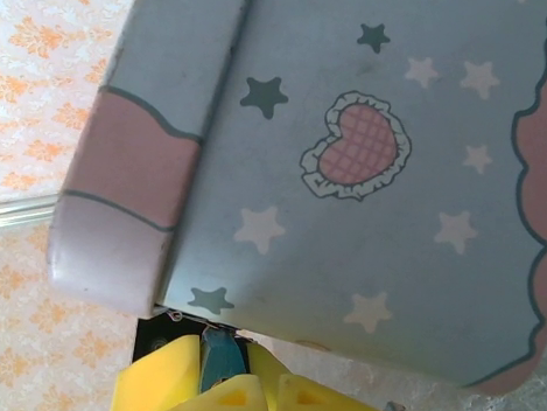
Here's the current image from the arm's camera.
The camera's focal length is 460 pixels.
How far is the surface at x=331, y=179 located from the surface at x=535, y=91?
4 centimeters.

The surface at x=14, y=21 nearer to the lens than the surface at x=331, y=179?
No.

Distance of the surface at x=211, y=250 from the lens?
7 centimeters.

